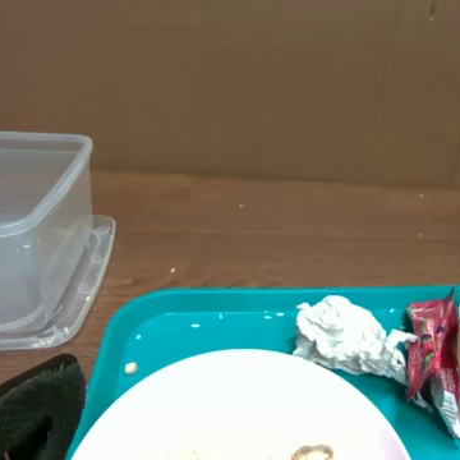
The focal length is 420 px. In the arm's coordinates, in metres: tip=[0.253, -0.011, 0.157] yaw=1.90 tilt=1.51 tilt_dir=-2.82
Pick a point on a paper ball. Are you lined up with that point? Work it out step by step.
Paper ball: at (346, 335)
Where the gripper would land if lowered straight down: below the image
Error right in the image ~ 0.061 m
Error up in the image ~ 0.159 m
Image right, in the arm's axes = (cos(yaw), sin(yaw)) = (cos(1.90), sin(1.90)) = (-0.323, 0.946)
Image up, in the arm's axes = (-sin(yaw), cos(yaw)) = (-0.946, -0.323)
Move = error right * image right + error up * image up = 0.061 * (-0.323, 0.946) + 0.159 * (-0.946, -0.323) = (-0.170, 0.006) m
Goal = tip + move = (0.253, -0.011) + (-0.170, 0.006) = (0.083, -0.005) m
Distance to move = sqrt((-0.170)**2 + 0.006**2) = 0.170 m
Lined up (within 0.02 m)? 0.170 >= 0.02, so no
